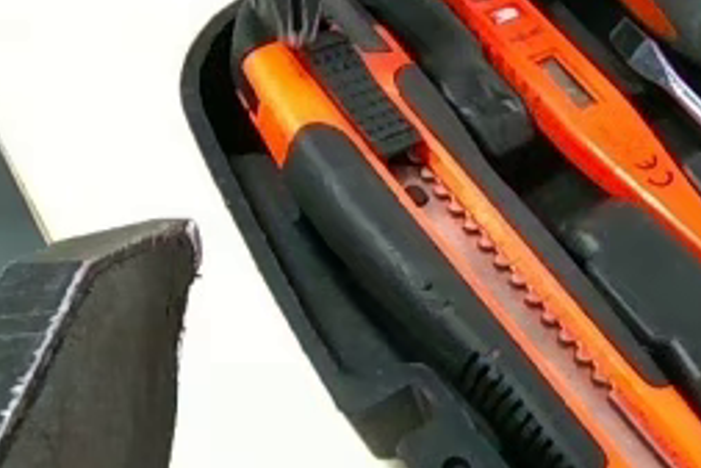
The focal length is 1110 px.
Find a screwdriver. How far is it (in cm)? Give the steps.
Pixel: (591, 120)
Edges: (608, 190), (657, 141)
Apparent span = √((657 - 608)² + (190 - 141)²) = 69 px
True span ≈ 1.5 cm
Depth = focal length × true span / apparent span = 1110 × 1.5 / 69 = 24.1 cm
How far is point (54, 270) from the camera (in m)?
0.08
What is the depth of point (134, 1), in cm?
28.5
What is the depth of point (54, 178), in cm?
25.1
